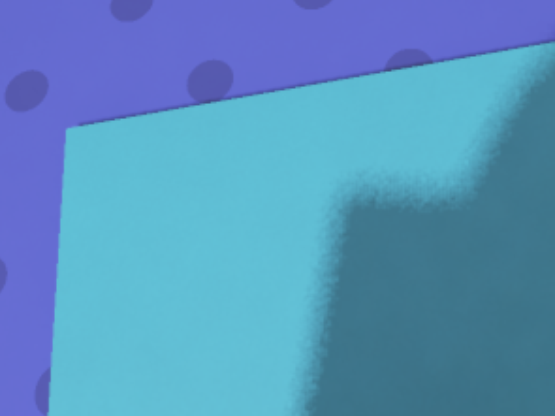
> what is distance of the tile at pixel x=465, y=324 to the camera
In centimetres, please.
The tile at pixel x=465, y=324 sits about 11.2 centimetres away.
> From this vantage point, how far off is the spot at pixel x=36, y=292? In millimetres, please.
134 millimetres from the camera.
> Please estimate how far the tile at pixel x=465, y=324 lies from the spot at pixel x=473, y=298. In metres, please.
The distance is about 0.003 metres.
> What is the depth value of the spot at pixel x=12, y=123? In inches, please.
The spot at pixel x=12, y=123 sits about 5.8 inches away.
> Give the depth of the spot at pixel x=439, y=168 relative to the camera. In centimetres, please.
It's 12.0 centimetres away.
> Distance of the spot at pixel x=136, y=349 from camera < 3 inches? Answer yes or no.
no
